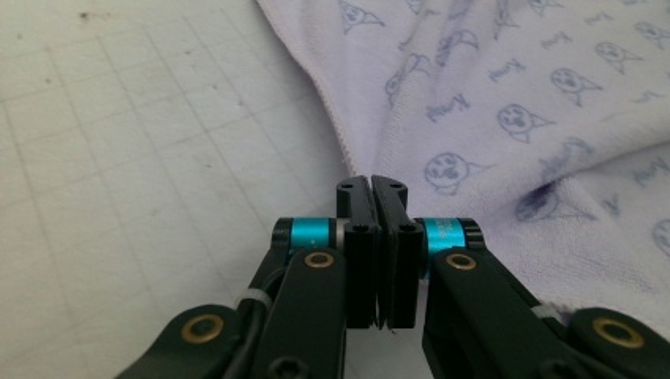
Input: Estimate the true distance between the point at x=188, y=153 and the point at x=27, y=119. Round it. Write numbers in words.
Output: six centimetres
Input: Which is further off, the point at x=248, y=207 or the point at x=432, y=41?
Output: the point at x=432, y=41
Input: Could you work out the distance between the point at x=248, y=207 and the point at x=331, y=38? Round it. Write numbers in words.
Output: ten centimetres
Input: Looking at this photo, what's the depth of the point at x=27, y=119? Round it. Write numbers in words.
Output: thirteen centimetres
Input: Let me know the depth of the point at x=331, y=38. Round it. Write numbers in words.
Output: seventeen centimetres
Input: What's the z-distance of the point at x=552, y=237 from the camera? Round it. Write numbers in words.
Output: twelve centimetres
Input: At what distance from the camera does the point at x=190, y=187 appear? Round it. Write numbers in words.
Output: twelve centimetres
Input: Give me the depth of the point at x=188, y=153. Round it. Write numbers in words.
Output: thirteen centimetres
